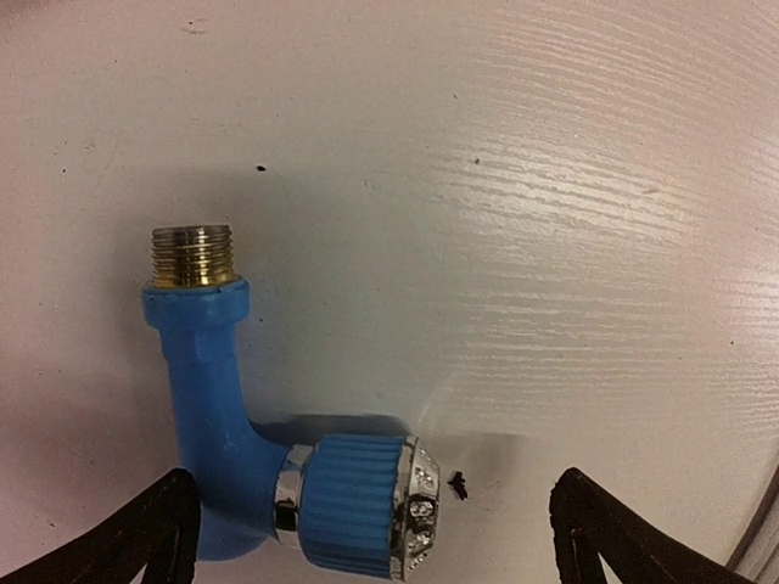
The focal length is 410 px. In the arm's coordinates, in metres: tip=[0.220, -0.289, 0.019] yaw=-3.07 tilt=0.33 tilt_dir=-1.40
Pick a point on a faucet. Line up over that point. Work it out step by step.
Faucet: pixel (349, 499)
Spot straight below the gripper: (380, 494)
Offset right in the image ≈ -0.006 m
Offset up in the image ≈ 0.003 m
Image right, in the arm's axes = (cos(yaw), sin(yaw)) = (cos(-3.07), sin(-3.07)) = (-0.997, -0.072)
Image up, in the arm's axes = (-sin(yaw), cos(yaw)) = (0.072, -0.997)
Move = offset right · image right + offset up · image up = -0.006 · (-0.997, -0.072) + 0.003 · (0.072, -0.997) = (0.006, -0.003) m
Target = tip + move = (0.220, -0.289) + (0.006, -0.003) = (0.226, -0.292) m
Distance to move = √(0.006² + (-0.003)²) = 0.007 m
Lined up before moving (within 0.02 m)? 0.007 < 0.02, so yes
